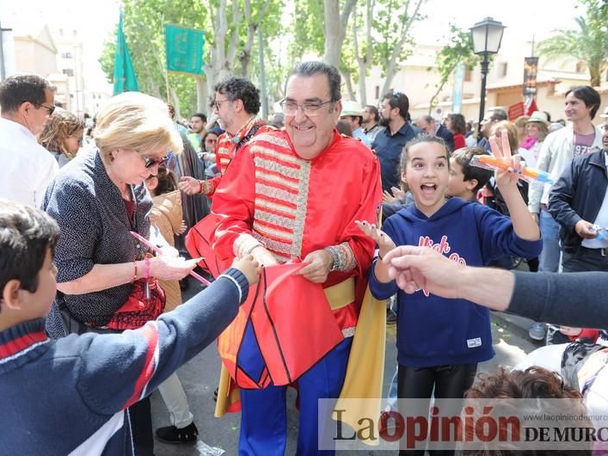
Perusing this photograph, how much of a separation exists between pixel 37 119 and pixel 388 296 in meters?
2.76

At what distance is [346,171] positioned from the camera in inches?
94.4

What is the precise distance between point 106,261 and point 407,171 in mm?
1521

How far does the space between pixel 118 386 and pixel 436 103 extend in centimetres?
4370

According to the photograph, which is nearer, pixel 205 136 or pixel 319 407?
pixel 319 407

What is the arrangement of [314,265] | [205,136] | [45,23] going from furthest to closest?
[45,23]
[205,136]
[314,265]

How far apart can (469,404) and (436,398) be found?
1.11 metres

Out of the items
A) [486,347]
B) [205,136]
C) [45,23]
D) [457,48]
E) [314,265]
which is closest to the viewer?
[314,265]

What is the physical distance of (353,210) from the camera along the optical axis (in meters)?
2.41

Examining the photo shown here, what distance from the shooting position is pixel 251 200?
2.53 meters

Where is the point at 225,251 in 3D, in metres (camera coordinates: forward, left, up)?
(2.37, 0.37, -0.11)

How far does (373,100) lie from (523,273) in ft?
200

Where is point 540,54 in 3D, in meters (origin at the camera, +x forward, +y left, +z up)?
(33.23, -15.60, 11.44)

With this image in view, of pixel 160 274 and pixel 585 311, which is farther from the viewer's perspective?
pixel 160 274

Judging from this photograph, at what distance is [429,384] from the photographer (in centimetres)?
256

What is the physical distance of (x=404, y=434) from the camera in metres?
2.80

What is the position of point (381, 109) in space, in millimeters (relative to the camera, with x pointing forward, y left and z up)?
(6296, -973, 1487)

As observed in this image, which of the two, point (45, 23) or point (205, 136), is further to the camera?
point (45, 23)

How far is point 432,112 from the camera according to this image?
3605 cm

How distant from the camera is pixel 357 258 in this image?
7.62 feet

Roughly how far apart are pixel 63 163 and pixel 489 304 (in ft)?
14.5

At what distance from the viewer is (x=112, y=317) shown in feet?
7.40

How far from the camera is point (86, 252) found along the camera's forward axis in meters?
2.04
